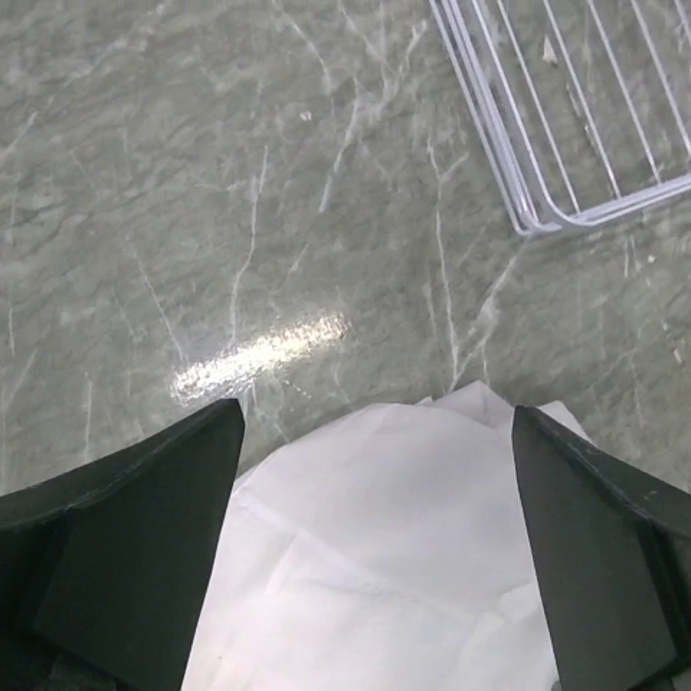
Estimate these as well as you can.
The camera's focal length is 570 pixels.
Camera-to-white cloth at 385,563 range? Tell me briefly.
About 0.325 m from the camera.
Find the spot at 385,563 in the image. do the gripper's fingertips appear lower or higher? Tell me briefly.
In the image, the gripper's fingertips appear higher than the spot at 385,563.
